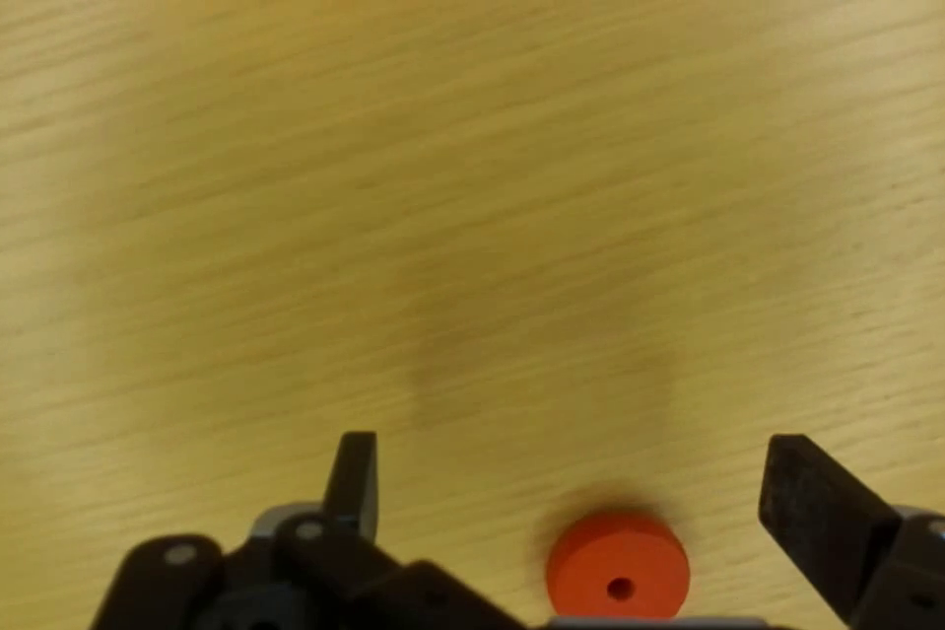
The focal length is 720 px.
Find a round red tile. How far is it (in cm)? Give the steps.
Position in the image: (618, 562)
Endpoints: (548, 563), (688, 566)
Size in the image = sqrt((688 - 548)^2 + (566 - 563)^2) = 140 px
True size ≈ 3.6 cm
Depth = focal length * true size / size in the image = 720 * 3.6 / 140 = 18.5 cm
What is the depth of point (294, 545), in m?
0.11
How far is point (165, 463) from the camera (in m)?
0.19
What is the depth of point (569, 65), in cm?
15.6
